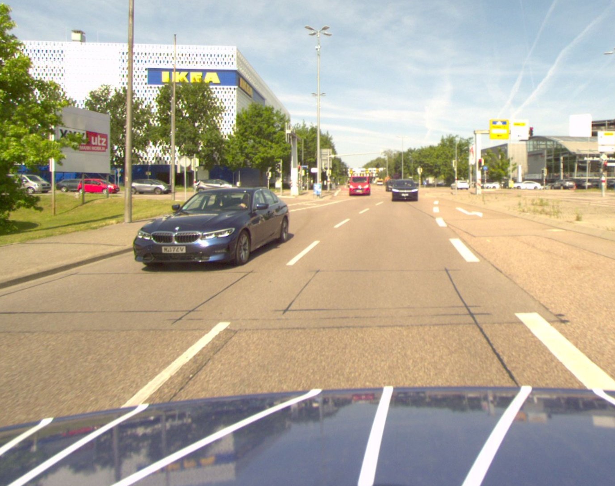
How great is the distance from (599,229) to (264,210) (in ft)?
28.9

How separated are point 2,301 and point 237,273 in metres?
3.20

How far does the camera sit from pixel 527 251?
831 centimetres

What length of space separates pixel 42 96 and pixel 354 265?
13.9 meters

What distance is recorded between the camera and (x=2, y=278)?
818 cm

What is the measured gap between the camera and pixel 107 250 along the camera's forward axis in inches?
425

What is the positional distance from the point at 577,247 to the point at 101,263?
10199 millimetres

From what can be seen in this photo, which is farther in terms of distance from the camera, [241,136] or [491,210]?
[241,136]

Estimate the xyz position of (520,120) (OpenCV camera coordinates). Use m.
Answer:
(19.43, -10.87, 32.93)

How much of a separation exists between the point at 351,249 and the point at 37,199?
1245 centimetres

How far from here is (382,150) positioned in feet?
193

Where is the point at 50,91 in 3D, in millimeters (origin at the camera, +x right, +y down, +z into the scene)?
(-8721, -5399, 15815)

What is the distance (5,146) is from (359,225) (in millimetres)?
11411

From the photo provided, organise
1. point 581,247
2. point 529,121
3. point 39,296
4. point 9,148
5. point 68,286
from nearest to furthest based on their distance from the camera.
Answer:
point 39,296 → point 68,286 → point 581,247 → point 9,148 → point 529,121

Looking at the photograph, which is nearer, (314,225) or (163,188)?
(314,225)

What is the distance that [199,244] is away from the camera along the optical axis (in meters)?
7.48

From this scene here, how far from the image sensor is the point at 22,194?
15949 millimetres

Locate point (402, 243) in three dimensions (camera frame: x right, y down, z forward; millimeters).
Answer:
(2501, 20, 10257)

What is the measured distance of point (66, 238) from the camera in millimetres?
12553

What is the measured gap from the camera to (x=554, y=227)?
11495 mm

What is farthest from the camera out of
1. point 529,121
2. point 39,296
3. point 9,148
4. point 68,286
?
point 529,121

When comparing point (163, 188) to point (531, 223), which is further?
point (163, 188)

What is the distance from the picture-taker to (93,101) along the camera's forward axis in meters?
73.0
